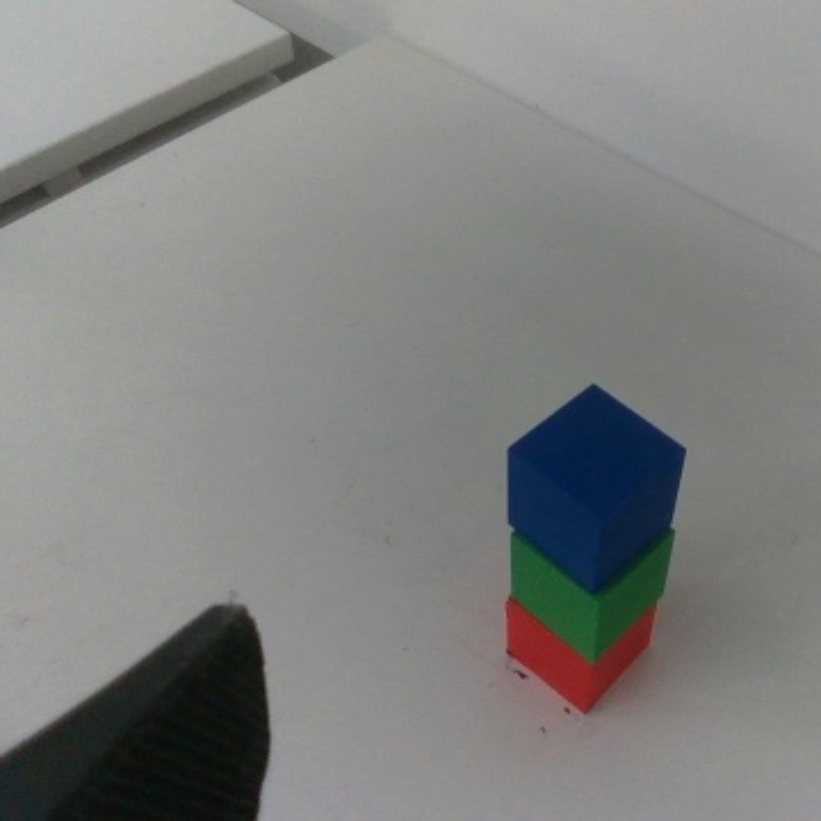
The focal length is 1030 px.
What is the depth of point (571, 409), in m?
0.397
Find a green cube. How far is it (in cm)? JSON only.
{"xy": [587, 616], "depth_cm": 42.0}
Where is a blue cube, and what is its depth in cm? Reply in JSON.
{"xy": [598, 464], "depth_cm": 38.0}
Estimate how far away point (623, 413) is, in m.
0.395
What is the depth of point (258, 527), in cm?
54.1
